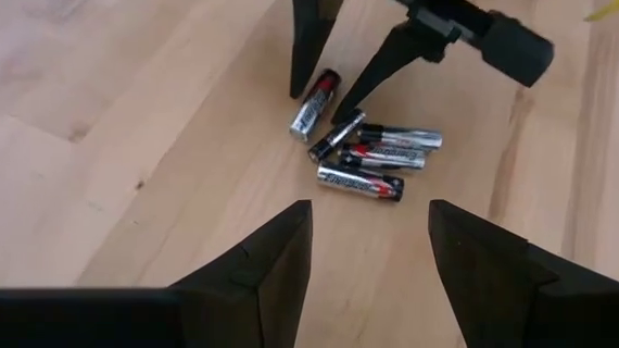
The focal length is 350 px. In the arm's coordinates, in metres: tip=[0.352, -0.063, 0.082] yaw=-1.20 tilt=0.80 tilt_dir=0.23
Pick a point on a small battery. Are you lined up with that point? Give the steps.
Small battery: pixel (321, 150)
Spot straight below the gripper: (338, 263)
Offset right in the picture ≈ -0.012 m
Offset up in the picture ≈ 0.063 m
Picture right, in the arm's axes = (cos(yaw), sin(yaw)) = (cos(-1.20), sin(-1.20)) = (0.362, -0.932)
Picture up, in the arm's axes = (-sin(yaw), cos(yaw)) = (0.932, 0.362)
Move = offset right × picture right + offset up × picture up = -0.012 × (0.362, -0.932) + 0.063 × (0.932, 0.362) = (0.054, 0.034) m
Target = tip + move = (0.352, -0.063) + (0.054, 0.034) = (0.406, -0.029) m
Distance to move = √(0.054² + 0.034²) = 0.064 m
Lined up (within 0.02 m)? 0.064 ≥ 0.02, so no
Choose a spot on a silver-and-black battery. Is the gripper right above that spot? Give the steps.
Silver-and-black battery: pixel (387, 157)
Spot straight below the gripper: (338, 263)
Offset right in the picture ≈ 0.026 m
Offset up in the picture ≈ 0.059 m
Picture right, in the arm's axes = (cos(yaw), sin(yaw)) = (cos(-1.20), sin(-1.20)) = (0.362, -0.932)
Picture up, in the arm's axes = (-sin(yaw), cos(yaw)) = (0.932, 0.362)
Move = offset right × picture right + offset up × picture up = 0.026 × (0.362, -0.932) + 0.059 × (0.932, 0.362) = (0.064, -0.003) m
Target = tip + move = (0.352, -0.063) + (0.064, -0.003) = (0.416, -0.066) m
Distance to move = √(0.064² + (-0.003)²) = 0.064 m
Lined up (within 0.02 m)? 0.064 ≥ 0.02, so no
